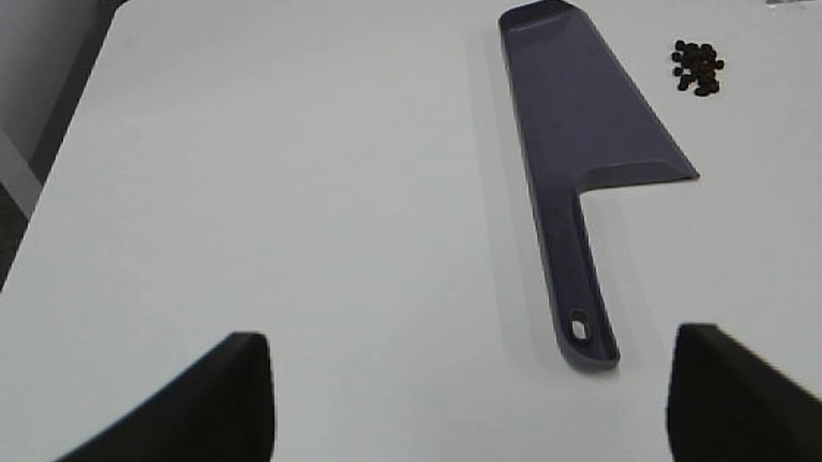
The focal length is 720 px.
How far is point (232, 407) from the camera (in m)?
0.10
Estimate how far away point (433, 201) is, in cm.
47.9
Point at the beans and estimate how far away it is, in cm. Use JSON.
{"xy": [699, 66], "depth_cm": 55.6}
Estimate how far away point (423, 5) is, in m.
0.63
